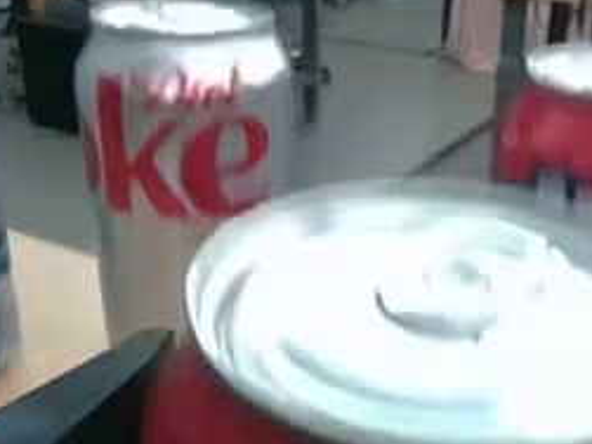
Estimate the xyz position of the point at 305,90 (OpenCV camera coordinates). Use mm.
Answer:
(58, -622, 3680)

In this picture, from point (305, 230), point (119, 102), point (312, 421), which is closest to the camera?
point (312, 421)

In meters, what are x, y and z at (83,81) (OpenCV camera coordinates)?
(-0.059, -0.039, 0.224)

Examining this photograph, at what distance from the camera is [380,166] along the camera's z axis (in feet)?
10.307

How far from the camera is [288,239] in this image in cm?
8.8

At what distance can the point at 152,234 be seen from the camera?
22.9 centimetres

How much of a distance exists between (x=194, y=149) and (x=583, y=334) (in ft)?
0.515

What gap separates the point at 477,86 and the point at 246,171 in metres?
4.231

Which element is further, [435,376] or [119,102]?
[119,102]

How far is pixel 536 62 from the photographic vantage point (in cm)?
17.8

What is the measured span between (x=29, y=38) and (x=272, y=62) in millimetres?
3554

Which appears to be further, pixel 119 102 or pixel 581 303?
pixel 119 102

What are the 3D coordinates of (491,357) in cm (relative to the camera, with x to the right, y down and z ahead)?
(1.9, 1.3, 7.2)

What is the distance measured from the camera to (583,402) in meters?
0.067

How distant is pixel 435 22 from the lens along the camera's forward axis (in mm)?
5518

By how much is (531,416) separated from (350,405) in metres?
0.016

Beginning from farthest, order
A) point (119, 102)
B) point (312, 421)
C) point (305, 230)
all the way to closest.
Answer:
point (119, 102)
point (305, 230)
point (312, 421)

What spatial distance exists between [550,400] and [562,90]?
111 millimetres

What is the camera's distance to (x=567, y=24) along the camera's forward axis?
9.588ft

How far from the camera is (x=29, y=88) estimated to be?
11.806 ft

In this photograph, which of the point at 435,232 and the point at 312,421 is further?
the point at 435,232

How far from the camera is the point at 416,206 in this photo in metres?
0.094

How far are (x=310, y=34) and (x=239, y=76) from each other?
3.469 meters
